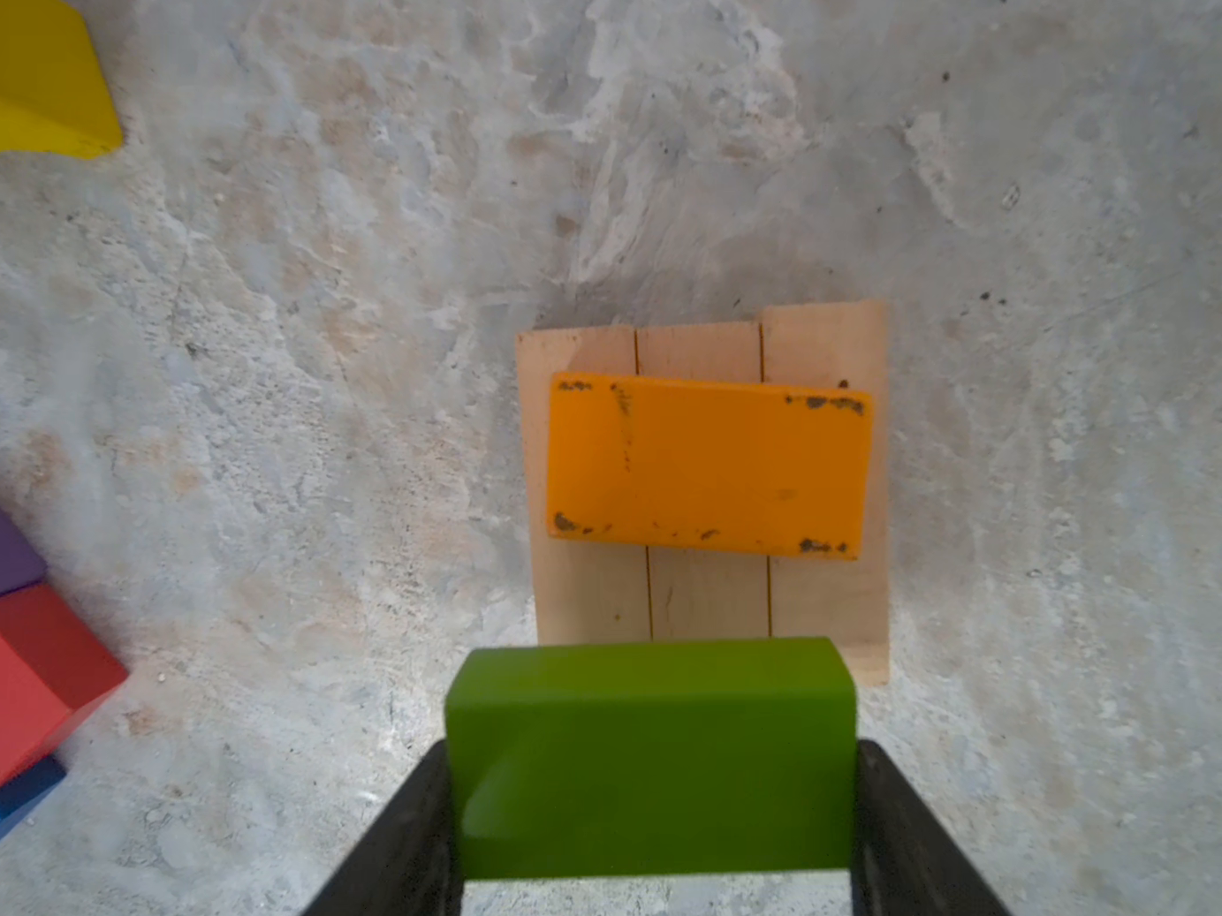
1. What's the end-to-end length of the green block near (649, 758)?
About 0.058 metres.
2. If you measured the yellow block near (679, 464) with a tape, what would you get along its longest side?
About 0.058 metres.
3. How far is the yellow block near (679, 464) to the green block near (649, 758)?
About 0.046 metres.
